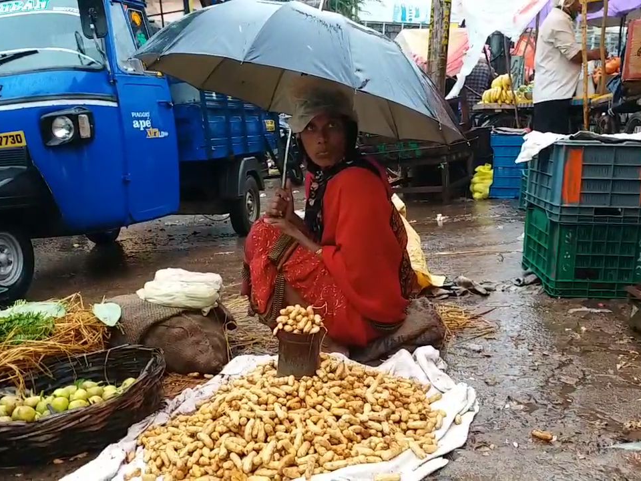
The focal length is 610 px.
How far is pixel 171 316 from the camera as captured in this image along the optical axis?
3.31 metres

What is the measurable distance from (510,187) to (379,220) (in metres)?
6.95

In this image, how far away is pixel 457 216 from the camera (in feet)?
27.2

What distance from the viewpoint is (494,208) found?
8.79m

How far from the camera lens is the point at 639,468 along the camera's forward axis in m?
2.37

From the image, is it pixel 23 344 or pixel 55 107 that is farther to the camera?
pixel 55 107

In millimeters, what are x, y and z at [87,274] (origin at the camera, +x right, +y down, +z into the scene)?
(-2308, 334, 5986)

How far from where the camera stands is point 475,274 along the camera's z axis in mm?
5273

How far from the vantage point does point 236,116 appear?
7259mm

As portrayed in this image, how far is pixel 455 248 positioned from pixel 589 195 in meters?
2.22

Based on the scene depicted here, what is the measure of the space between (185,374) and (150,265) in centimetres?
314

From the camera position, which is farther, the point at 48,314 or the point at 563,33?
the point at 563,33

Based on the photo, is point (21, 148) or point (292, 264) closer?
point (292, 264)

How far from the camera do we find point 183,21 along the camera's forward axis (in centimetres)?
312

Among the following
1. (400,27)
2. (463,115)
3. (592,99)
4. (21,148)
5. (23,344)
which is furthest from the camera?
(400,27)

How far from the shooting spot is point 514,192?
954 cm

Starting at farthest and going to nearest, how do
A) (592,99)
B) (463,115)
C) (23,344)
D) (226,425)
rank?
(463,115)
(592,99)
(23,344)
(226,425)

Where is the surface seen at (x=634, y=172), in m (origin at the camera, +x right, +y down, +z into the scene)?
(2.13, -0.46, 4.13)

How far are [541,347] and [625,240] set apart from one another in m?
1.21

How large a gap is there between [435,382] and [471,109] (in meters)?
9.39

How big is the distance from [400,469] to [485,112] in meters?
9.93

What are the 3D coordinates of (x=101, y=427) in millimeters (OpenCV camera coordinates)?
(-923, 788, 2541)

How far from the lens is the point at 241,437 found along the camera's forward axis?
2.44 meters
